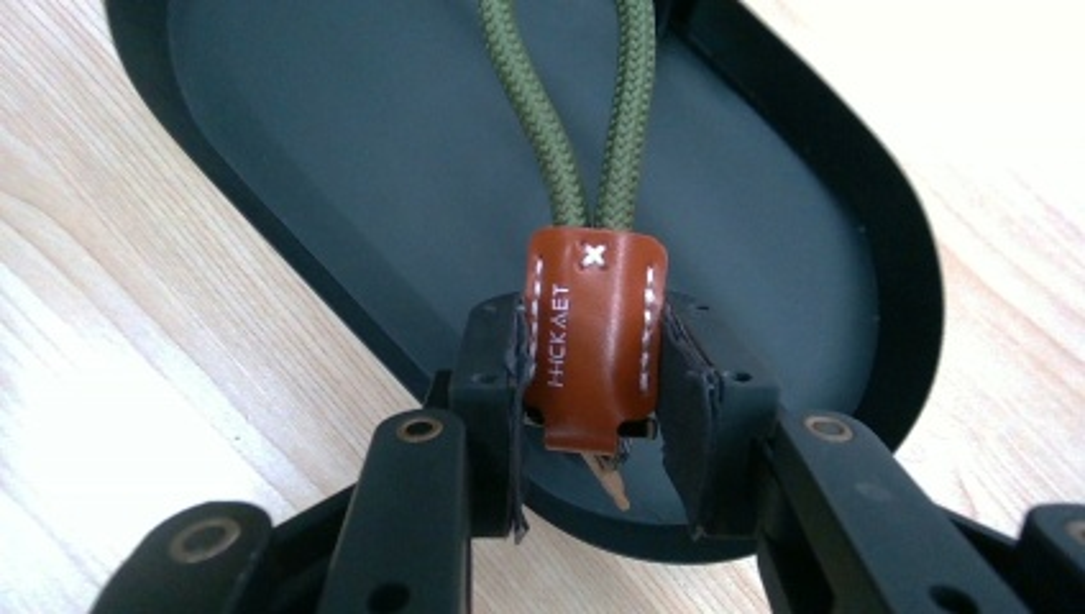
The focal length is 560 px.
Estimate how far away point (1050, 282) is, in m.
0.193
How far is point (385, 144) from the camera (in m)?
0.197
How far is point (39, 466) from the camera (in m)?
0.189
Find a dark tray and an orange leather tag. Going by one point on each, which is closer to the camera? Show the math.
Dark tray: at (328, 103), depth ~ 19.8 cm
Orange leather tag: at (597, 269), depth ~ 9.3 cm
Compare the depths: 9.3 < 19.8
Closer to the camera: orange leather tag
